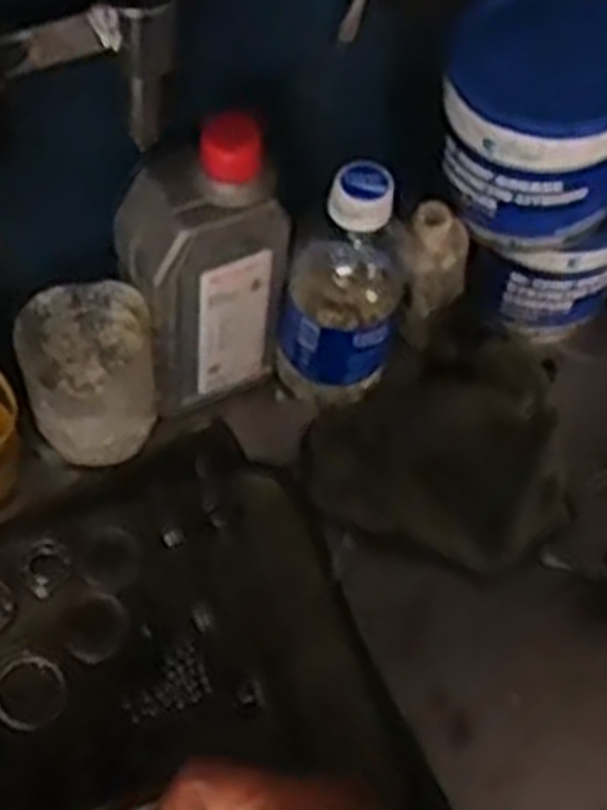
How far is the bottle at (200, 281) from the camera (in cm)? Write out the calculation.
Edge pixels: (174, 147), (242, 387)
True span ≈ 13.3 cm
Apparent span = sqrt((242 - 174)^2 + (387 - 147)^2) = 249 px
Focal length ≈ 1200 px
Depth = focal length * true span / apparent span = 1200 * 13.3 / 249 = 64.1 cm
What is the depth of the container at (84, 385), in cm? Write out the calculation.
Edge pixels: (84, 282), (84, 467)
True span ≈ 10.1 cm
Apparent span = 467 - 282 = 185 px
Depth = focal length * true span / apparent span = 1200 * 10.1 / 185 = 65.5 cm
